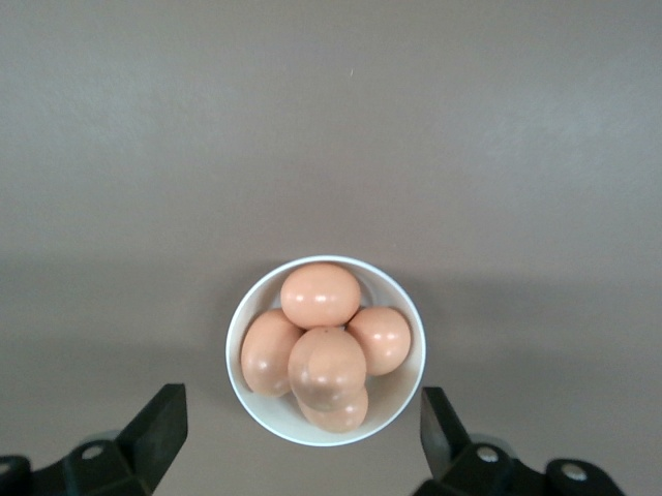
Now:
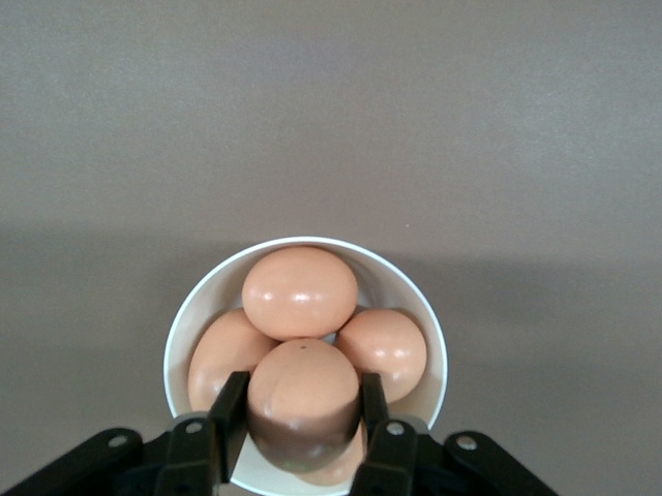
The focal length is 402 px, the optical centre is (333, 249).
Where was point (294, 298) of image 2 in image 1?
[316, 299]
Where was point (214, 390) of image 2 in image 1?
[261, 366]
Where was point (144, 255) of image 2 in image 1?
[201, 272]
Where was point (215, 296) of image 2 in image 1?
[257, 300]
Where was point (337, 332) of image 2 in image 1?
[346, 323]
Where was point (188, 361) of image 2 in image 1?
[240, 346]
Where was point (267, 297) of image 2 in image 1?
[298, 298]
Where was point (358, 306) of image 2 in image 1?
[361, 305]
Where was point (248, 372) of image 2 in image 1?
[286, 352]
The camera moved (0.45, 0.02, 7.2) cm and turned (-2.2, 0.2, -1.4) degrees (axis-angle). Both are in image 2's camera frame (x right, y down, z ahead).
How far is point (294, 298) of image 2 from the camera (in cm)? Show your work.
Same point in image 1: (316, 299)
Lens distortion: small
Corrected for the turn = (316, 299) rotated by (2.2, -0.2, 1.4) degrees = (314, 283)
Parallax in x = 314 - 294 = 20 px
Pixels from centre = 314 - 333 = -19 px
Depth = (focal length · move right - pixels from centre · move ahead) / parallax = (402 · 0.45 - (-19) · 7.2) / 20 = (180.9 - (-136.8)) / 20 = 317.7 / 20 = 15.9 cm
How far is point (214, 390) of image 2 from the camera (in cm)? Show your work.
Same point in image 1: (261, 366)
Lens distortion: small
Corrected for the turn = (261, 366) rotated by (2.2, -0.2, 1.4) degrees = (258, 348)
Parallax in x = 258 - 214 = 44 px
Pixels from centre = 258 - 333 = -75 px
Depth = (focal length · move right - pixels from centre · move ahead) / parallax = (402 · 0.45 - (-75) · 7.2) / 44 = (180.9 - (-540)) / 44 = 720.9 / 44 = 16.4 cm
